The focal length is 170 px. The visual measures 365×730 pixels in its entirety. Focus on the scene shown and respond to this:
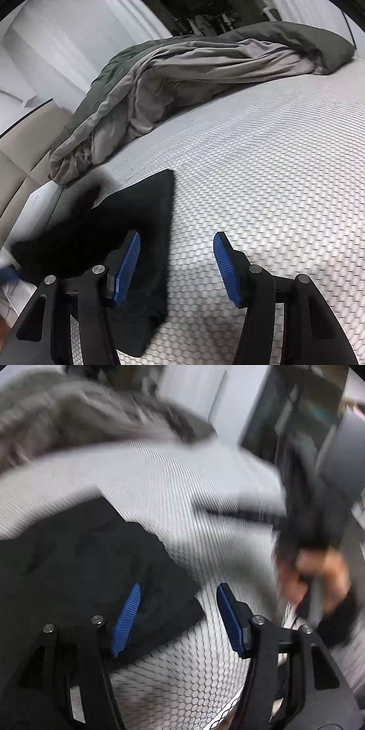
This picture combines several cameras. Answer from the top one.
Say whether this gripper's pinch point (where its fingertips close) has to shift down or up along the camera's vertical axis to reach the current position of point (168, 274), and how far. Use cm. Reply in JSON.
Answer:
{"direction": "down", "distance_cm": 7.7}

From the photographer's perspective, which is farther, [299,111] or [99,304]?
[299,111]

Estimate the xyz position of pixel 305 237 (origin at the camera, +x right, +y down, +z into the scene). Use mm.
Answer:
(137, 57, 149)

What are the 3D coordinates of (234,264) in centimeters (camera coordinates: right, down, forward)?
(2.8, 4.2, 8.0)

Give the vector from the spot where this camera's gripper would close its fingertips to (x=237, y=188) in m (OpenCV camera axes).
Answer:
(0.088, -0.035, 0.123)

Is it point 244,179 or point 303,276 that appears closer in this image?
point 303,276

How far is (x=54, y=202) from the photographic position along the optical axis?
75.3 cm

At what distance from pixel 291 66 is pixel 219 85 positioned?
27.6cm

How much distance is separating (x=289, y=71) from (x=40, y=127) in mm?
1838

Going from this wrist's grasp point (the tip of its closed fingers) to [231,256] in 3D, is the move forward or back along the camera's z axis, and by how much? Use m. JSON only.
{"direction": "back", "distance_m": 0.040}

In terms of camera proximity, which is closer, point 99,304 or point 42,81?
point 99,304

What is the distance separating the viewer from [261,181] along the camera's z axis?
9.27 inches

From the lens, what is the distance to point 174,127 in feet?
1.703

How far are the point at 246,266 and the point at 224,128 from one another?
1.148 feet

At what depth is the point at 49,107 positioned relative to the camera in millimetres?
1313

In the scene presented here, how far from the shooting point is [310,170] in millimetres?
194

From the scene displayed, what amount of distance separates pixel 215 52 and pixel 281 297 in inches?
22.70

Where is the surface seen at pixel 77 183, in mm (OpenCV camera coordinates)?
(-483, 2, 700)

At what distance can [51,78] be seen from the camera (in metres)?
1.176

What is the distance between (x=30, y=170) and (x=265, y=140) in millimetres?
1518

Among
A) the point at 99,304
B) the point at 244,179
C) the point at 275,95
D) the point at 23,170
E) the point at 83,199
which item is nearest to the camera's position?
the point at 99,304

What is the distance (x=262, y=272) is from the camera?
70mm

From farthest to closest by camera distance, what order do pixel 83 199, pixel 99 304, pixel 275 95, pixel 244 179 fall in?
pixel 83 199 > pixel 275 95 > pixel 244 179 > pixel 99 304

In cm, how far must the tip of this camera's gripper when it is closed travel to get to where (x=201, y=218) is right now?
12.4

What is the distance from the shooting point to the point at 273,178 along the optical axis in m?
0.226

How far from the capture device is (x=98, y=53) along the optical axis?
1145 millimetres

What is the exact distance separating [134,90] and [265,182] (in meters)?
0.499
